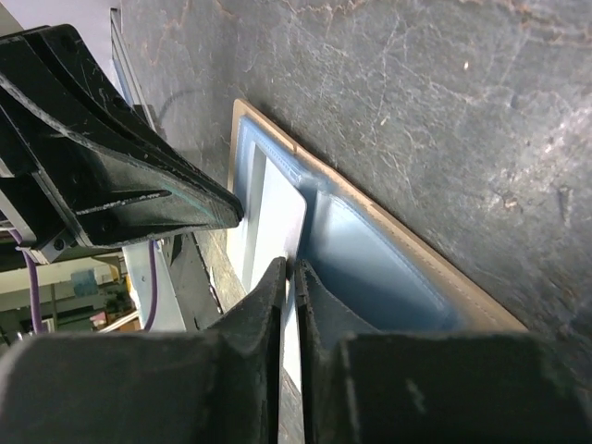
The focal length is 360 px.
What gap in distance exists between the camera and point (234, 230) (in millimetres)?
210

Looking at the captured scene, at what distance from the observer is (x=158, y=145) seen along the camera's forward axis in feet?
0.581

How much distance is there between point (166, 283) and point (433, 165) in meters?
0.411

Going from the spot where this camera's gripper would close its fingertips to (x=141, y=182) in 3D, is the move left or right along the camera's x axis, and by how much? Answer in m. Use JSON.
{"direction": "left", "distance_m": 0.072}

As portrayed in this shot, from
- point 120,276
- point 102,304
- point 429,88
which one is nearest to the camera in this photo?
point 429,88

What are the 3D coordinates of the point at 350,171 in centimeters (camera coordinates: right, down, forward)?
(1.9, -1.8, 12.7)

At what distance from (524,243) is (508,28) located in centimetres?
4.6

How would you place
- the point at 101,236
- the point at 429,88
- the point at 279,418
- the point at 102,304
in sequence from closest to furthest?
the point at 279,418
the point at 429,88
the point at 101,236
the point at 102,304

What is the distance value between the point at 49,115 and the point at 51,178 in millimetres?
31

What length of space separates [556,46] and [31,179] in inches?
8.21

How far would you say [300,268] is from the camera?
0.130 metres

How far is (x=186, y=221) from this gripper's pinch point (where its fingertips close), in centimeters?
6.7

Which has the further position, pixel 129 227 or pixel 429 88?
pixel 129 227

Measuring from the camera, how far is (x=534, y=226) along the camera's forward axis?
0.077m

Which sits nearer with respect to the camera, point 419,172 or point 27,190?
point 419,172

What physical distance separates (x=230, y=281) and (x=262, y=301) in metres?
0.159

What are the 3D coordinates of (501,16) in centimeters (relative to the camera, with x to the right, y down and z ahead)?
(4.4, -4.4, 7.7)

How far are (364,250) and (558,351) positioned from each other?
0.181ft

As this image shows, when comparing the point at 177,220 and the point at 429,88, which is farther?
the point at 177,220

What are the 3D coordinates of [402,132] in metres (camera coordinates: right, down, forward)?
(0.031, -0.026, 0.104)

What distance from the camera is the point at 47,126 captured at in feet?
0.524

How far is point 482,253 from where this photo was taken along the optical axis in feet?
0.290

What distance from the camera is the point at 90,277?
4.688 meters

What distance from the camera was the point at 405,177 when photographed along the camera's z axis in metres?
0.106

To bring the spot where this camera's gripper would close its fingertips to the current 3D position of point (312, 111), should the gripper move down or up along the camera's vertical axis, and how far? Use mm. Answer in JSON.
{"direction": "up", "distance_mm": 61}

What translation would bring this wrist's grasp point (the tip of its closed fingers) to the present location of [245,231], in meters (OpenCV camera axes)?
(-0.024, -0.013, 0.043)

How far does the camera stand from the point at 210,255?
0.284 meters
